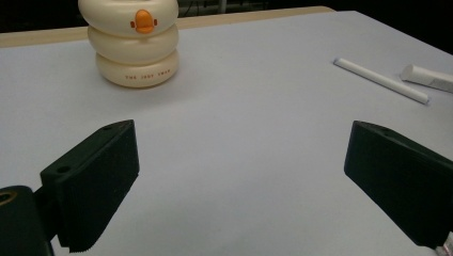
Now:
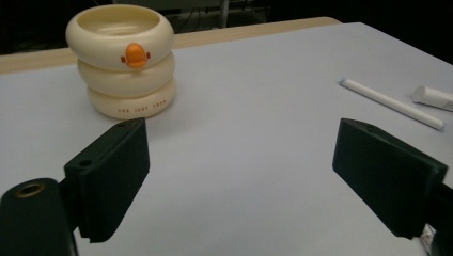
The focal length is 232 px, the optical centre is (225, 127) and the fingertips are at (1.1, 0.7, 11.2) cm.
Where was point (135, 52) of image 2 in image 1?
[143, 18]
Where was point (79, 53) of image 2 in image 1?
[90, 19]
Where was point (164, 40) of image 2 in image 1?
[170, 10]
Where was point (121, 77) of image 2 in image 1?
[129, 43]
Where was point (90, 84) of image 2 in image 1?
[99, 51]
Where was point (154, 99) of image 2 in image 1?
[159, 68]
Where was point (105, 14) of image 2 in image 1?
out of view
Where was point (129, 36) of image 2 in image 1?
[138, 3]
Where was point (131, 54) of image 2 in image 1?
[140, 20]
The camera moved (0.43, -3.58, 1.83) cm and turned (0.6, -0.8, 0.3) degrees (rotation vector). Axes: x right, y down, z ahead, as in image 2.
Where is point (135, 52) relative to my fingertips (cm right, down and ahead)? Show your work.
Match in image 1: (143, 18)
Lens distortion: small
With the camera's turn undone = (143, 18) rotated by (-0.6, 0.8, -0.3) degrees = (146, 22)
Parallax in y = 22 − 52 = -30 px
Pixels from centre = 22 − 127 = -105 px
Depth = (focal length × move down − pixels from centre × move ahead) / parallax = (232 × (-3.58) − (-105) × 1.83) / (-30) = (-830.56 − (-192.15)) / (-30) = -638.41 / (-30) = 21.3 cm
Right of the camera = (x − centre x) × depth / focal length = (135 − 225) × 21.3 / 232 = -8.3 cm
Down from the camera = (y − centre y) × depth / focal length = (52 − 127) × 21.3 / 232 = -6.9 cm
Offset = (right, down, depth) − fingertips = (-8.3, -6.9, 21.3) − (1.1, 0.7, 11.2) = (-9.4, -7.6, 10.1) cm
Is that point where the fingertips would close? no
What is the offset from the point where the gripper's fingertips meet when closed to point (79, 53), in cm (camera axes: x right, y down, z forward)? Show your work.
Match in image 1: (90, 19)
Lens distortion: small
With the camera's turn undone = (90, 19) rotated by (-0.6, 0.8, -0.3) degrees = (94, 23)
Parallax in y = 23 − 53 = -30 px
Pixels from centre = 23 − 127 = -104 px
Depth = (focal length × move down − pixels from centre × move ahead) / parallax = (232 × (-3.58) − (-104) × 1.83) / (-30) = (-830.56 − (-190.32)) / (-30) = -640.24 / (-30) = 21.3 cm
Right of the camera ≈ -13.5 cm
Down from the camera ≈ -6.9 cm
Offset = (right, down, depth) − fingertips = (-13.5, -6.9, 21.3) − (1.1, 0.7, 11.2) = (-14.6, -7.6, 10.1) cm
Is that point where the fingertips would close? no
